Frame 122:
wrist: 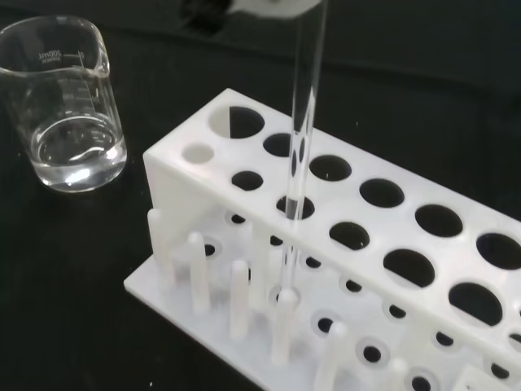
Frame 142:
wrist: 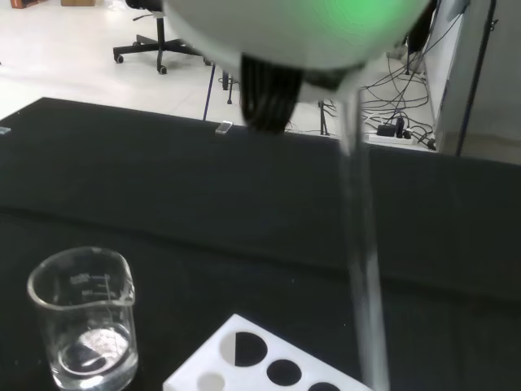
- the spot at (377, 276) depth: 51.9 centimetres
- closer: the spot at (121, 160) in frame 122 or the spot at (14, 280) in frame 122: the spot at (14, 280) in frame 122
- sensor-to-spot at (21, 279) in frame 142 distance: 49.2 centimetres
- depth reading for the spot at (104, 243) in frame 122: 32.2 centimetres
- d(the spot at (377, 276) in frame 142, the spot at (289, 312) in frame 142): 10.9 centimetres
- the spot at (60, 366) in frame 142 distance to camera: 36.8 centimetres
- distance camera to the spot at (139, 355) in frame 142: 42.0 centimetres
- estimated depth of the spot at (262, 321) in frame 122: 27.9 centimetres
